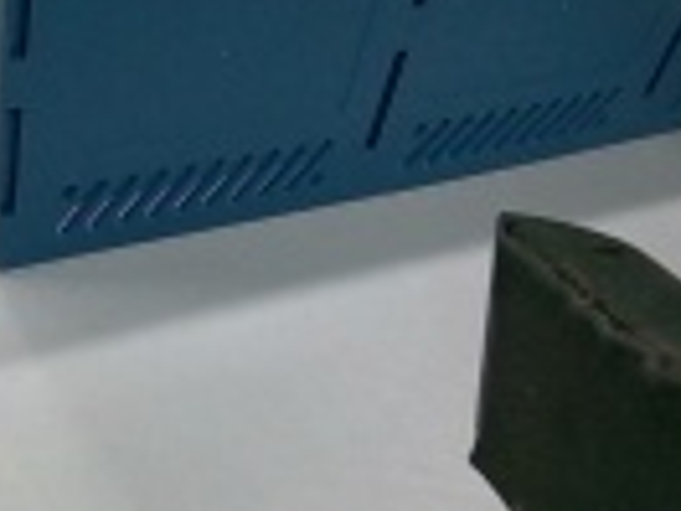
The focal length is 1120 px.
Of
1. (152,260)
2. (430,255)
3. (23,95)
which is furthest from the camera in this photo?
(430,255)

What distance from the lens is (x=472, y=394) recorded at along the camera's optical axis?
8.92 inches

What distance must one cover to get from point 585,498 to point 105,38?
12.8 cm

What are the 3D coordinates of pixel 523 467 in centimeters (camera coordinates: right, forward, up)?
(1.5, 10.2, -1.8)

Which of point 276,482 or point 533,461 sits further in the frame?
point 276,482

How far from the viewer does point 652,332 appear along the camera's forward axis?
0.09 meters

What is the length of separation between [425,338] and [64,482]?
83 mm

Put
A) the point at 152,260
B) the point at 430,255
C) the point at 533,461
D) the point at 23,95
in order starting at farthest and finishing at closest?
the point at 430,255 → the point at 152,260 → the point at 23,95 → the point at 533,461

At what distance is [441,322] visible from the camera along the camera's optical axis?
0.785 feet

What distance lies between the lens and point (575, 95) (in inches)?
10.91

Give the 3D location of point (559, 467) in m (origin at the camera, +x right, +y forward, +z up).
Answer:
(0.017, 0.096, -0.017)

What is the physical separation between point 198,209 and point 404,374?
54mm

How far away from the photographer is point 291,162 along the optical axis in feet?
0.79

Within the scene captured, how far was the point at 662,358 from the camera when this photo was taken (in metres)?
0.08

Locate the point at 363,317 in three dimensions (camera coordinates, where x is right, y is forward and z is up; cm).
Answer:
(0.3, 23.4, -1.2)

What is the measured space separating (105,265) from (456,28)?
3.43 inches

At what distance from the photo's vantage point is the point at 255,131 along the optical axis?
22.8 cm

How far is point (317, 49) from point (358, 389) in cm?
6.6

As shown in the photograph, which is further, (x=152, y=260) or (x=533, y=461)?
(x=152, y=260)

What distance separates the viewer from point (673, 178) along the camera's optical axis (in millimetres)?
300

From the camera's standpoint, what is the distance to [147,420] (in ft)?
0.66

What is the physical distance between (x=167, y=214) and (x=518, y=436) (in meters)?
0.14
